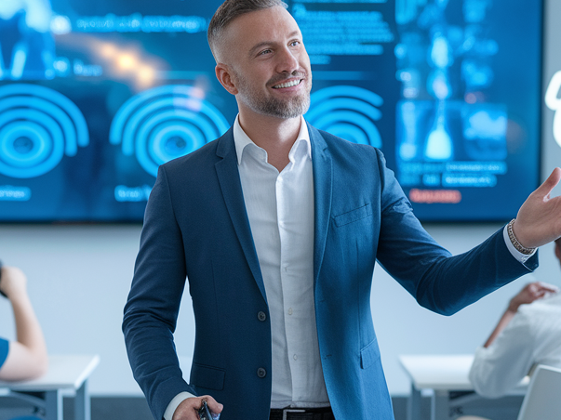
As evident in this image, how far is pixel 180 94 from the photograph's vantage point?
162 inches

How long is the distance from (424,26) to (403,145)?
0.62 m

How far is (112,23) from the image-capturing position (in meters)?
4.07

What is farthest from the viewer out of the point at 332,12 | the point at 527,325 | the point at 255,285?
the point at 332,12

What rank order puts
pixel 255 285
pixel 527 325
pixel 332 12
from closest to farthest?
pixel 255 285, pixel 527 325, pixel 332 12

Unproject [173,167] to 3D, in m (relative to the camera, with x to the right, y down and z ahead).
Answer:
(-0.21, -0.08, 1.55)

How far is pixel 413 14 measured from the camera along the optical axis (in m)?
4.09

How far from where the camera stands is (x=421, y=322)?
170 inches

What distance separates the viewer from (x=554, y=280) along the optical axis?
426cm

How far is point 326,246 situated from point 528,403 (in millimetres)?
1097

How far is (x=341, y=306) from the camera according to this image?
1.45 m

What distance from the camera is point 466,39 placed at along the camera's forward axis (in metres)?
4.11

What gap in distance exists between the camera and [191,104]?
411cm

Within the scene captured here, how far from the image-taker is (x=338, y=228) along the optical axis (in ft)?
4.86

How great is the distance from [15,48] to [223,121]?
3.72ft

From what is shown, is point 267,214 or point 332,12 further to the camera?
point 332,12

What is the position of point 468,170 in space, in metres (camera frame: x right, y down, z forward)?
(0.99, -0.20, 4.14)

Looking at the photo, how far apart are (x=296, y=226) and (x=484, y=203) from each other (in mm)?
2853

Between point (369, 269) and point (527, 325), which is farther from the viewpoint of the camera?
point (527, 325)

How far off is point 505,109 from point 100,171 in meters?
2.15

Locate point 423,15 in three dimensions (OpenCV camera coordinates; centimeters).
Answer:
(74, -100, 410)

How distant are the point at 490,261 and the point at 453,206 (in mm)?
2825

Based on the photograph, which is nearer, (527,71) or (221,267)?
(221,267)
